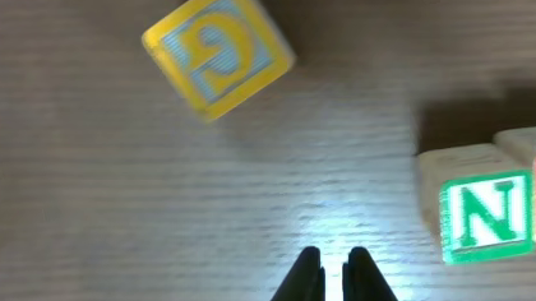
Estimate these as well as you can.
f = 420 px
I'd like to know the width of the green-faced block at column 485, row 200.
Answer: 28 millimetres.
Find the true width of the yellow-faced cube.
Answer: 32 millimetres.
